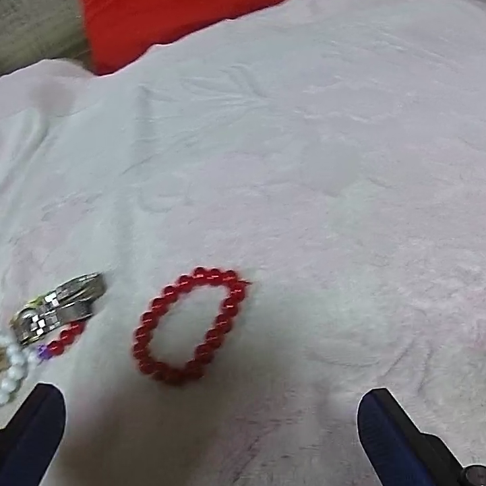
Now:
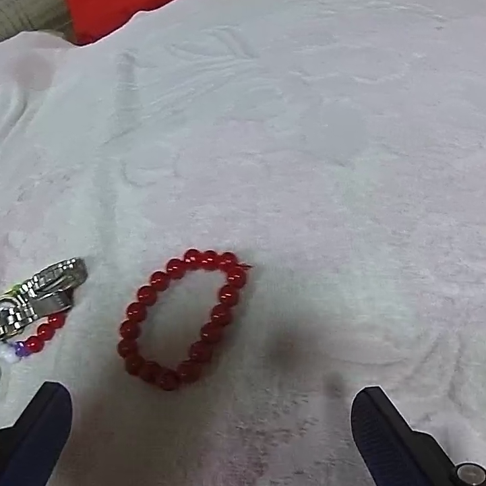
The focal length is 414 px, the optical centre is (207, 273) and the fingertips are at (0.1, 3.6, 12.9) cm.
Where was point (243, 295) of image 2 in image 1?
[242, 306]
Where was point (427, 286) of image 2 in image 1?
[402, 300]
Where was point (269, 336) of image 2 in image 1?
[263, 341]
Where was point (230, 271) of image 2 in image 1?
[232, 287]
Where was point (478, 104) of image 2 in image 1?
[464, 139]
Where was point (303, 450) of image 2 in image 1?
[290, 437]
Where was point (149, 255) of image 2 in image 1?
[162, 271]
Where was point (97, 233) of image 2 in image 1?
[116, 252]
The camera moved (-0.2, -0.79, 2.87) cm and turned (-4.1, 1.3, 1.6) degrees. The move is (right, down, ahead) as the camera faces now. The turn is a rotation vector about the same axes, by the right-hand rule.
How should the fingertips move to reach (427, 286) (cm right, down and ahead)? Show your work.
Same point in image 1: (402, 300)
Lens distortion: too large to triangulate
Depth ~ 15.2 cm
Right of the camera ~ 9.0 cm
Down from the camera ~ 0.6 cm
From the fingertips = (right, down, depth) - fingertips = (9.0, 0.6, 15.2) - (0.1, 3.6, 12.9) = (8.9, -3.0, 2.3) cm
Between the fingers? no
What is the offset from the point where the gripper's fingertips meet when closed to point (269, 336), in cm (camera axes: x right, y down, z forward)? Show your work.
Same point in image 1: (263, 341)
Lens distortion: small
Corrected for the turn = (263, 341) rotated by (4.1, -1.3, -1.6) degrees = (254, 309)
Parallax in y = 309 - 336 = -27 px
Pixels from centre = 309 - 273 = 36 px
Depth = (focal length * move down - pixels from centre * move ahead) / parallax = (414 * (-0.79) - 36 * 2.87) / (-27) = (-327.06 - 103.32) / (-27) = -430.38 / (-27) = 15.9 cm
Right of the camera = (x - centre x) * depth / focal length = (269 - 207) * 15.9 / 414 = 2.4 cm
Down from the camera = (y - centre y) * depth / focal length = (336 - 273) * 15.9 / 414 = 2.4 cm
From the fingertips = (right, down, depth) - fingertips = (2.4, 2.4, 15.9) - (0.1, 3.6, 12.9) = (2.3, -1.2, 3.0) cm
Between the fingers? no
